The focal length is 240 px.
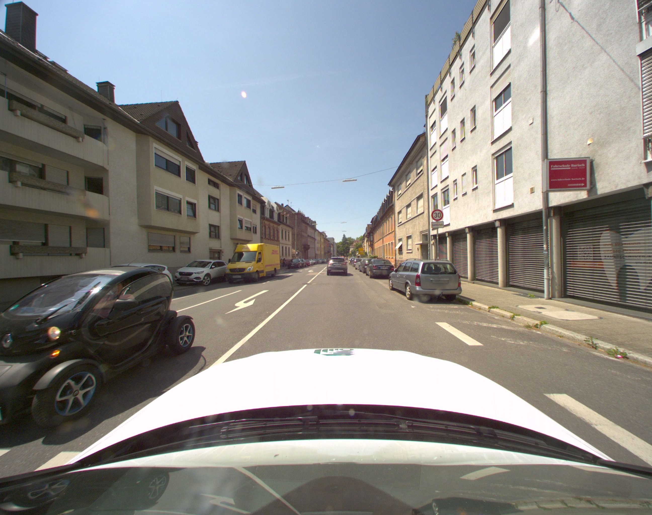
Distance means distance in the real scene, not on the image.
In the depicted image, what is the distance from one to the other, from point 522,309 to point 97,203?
60.8 feet

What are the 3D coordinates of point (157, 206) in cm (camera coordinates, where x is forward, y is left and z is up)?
(1666, 1183, 334)

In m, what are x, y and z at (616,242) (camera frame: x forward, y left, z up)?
(5.95, -6.97, 0.33)

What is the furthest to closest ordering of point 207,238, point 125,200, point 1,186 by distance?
point 207,238, point 125,200, point 1,186

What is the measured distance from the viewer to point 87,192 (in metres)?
12.1

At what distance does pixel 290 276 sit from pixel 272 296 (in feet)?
35.6

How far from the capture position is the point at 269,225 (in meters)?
39.6

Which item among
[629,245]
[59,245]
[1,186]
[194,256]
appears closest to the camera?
[629,245]

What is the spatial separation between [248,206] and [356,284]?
72.7 ft

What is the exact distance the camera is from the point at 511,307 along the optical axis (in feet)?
21.3

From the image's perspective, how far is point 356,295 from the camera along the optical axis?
9.71 m

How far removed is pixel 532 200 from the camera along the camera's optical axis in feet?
26.1

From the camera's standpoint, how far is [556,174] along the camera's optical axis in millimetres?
6142

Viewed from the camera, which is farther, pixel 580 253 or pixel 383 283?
pixel 383 283

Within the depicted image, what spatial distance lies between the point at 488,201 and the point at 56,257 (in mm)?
20333

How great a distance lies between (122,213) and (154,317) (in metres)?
14.8

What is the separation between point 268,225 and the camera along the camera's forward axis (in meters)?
38.8

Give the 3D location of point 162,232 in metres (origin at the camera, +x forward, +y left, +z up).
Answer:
(17.24, 11.89, 1.63)

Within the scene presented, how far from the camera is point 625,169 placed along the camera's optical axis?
5.33m

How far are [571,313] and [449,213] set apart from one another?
9.41 meters

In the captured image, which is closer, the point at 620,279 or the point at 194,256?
the point at 620,279

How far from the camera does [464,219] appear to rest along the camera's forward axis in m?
12.5
